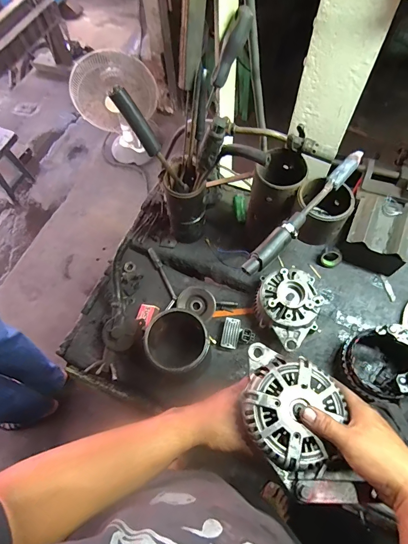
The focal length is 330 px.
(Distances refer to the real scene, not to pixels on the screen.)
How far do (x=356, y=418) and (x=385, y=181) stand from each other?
0.780 metres

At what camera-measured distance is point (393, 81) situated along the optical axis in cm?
195.5

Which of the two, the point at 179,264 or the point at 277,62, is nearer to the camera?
the point at 179,264

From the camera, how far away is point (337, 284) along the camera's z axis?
0.708 metres

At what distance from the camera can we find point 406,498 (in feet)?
1.117

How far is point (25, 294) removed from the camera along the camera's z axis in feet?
5.408

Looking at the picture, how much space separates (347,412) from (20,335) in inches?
44.37

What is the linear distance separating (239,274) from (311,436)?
14.79 inches

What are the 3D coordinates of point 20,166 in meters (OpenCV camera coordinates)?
(-1.175, -0.674, 2.130)

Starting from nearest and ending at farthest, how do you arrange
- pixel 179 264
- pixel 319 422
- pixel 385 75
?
1. pixel 319 422
2. pixel 179 264
3. pixel 385 75

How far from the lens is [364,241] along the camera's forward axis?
0.651 m

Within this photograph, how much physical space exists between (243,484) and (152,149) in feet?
4.071

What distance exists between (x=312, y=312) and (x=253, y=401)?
24.3cm

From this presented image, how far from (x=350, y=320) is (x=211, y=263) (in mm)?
314

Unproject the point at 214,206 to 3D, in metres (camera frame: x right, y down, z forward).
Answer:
(0.025, -0.160, 0.805)

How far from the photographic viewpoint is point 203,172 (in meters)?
0.571

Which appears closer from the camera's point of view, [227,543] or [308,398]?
[227,543]

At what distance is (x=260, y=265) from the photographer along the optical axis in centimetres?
47.6

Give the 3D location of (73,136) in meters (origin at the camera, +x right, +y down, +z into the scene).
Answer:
(-0.949, -0.987, 2.414)

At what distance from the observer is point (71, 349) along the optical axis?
670mm

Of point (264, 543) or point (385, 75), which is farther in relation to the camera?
point (385, 75)

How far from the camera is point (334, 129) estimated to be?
0.763m

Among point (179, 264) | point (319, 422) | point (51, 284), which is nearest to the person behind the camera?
point (319, 422)
